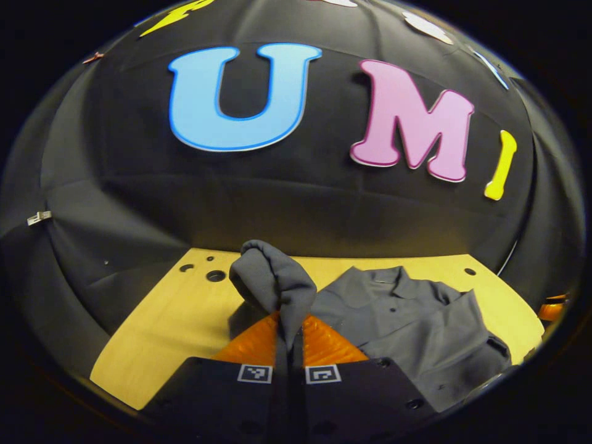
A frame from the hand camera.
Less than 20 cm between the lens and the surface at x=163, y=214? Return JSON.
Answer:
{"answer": false}
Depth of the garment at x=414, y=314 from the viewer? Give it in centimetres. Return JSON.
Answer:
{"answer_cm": 35.5}
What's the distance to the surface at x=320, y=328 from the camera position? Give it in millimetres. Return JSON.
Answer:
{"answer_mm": 109}
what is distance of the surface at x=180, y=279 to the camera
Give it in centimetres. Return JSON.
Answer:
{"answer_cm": 43.8}
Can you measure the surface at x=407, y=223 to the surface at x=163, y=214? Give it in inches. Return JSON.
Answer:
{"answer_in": 27.7}
